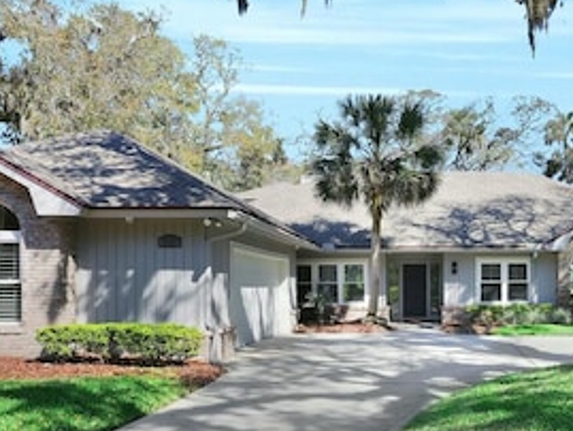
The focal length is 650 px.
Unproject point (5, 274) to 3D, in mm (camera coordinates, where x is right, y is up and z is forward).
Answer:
(-5072, -1178, 13249)

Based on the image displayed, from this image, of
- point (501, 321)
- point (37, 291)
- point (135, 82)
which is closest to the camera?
point (37, 291)

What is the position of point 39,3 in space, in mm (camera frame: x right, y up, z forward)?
(-9111, 7941, 28403)

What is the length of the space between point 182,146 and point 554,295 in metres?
20.2

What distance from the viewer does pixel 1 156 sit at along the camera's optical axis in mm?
12713

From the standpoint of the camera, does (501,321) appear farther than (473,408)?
Yes

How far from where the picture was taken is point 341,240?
899 inches

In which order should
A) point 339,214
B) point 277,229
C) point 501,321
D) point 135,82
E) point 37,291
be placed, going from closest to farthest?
point 37,291, point 277,229, point 501,321, point 339,214, point 135,82

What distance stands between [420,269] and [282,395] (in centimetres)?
1583

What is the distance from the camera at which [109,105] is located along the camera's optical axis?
2903 centimetres

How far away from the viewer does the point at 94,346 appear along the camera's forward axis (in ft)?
39.7

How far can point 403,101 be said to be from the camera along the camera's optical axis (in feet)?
65.3

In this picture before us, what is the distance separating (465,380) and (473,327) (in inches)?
433

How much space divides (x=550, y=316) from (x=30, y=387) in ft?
53.0

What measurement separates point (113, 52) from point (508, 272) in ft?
60.0

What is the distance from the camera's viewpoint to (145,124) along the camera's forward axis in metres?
32.0

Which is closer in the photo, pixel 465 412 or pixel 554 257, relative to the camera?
pixel 465 412

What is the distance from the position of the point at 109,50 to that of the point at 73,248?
17572 millimetres

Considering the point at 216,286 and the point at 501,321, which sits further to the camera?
the point at 501,321

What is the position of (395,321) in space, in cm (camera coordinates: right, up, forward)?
(405, -392, 2340)

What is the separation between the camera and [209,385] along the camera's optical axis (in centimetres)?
1000

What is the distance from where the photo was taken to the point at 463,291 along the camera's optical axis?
843 inches

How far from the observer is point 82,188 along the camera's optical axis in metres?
13.4
